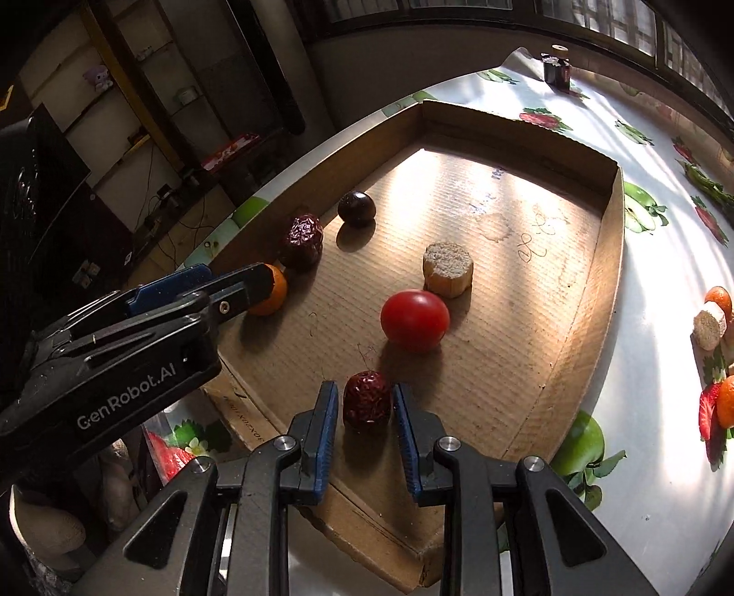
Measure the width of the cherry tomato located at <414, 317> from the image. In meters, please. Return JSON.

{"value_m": 0.031}

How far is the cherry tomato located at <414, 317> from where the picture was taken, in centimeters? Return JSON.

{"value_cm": 12.2}

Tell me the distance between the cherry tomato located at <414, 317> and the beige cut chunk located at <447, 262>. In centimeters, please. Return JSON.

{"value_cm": 4.1}

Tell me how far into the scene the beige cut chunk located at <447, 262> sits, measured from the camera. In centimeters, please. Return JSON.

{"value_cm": 14.1}

